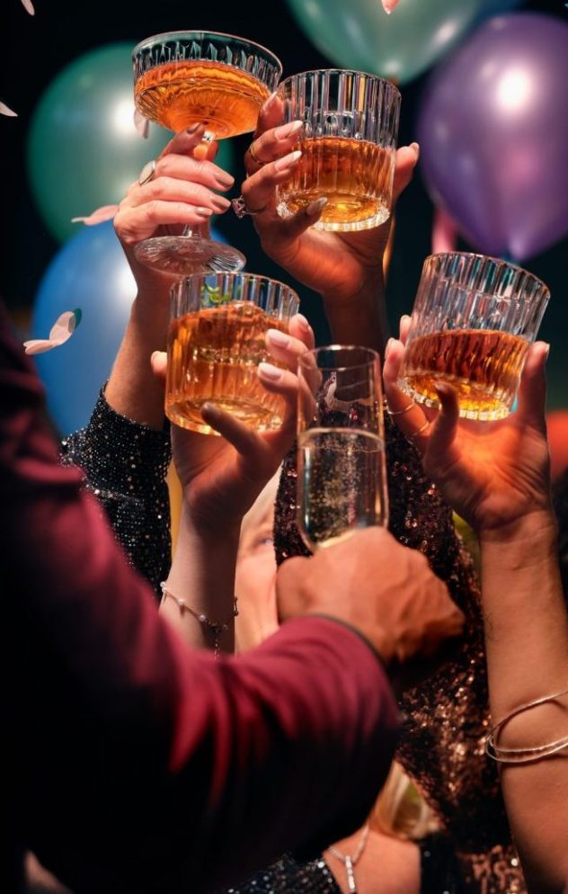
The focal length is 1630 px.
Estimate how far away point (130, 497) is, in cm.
108.0
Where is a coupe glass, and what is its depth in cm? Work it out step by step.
Pixel: (206, 102)
Edge pixels: (186, 272), (208, 31)
Span in pixels = sqrt((208 - 186)^2 + (272 - 31)^2) = 242 px
True span ≈ 14.5 cm
Distance from the camera = focal length * true span / span in pixels = 1630 * 14.5 / 242 = 97.7 cm
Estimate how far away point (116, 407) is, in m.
1.085
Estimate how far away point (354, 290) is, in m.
1.143
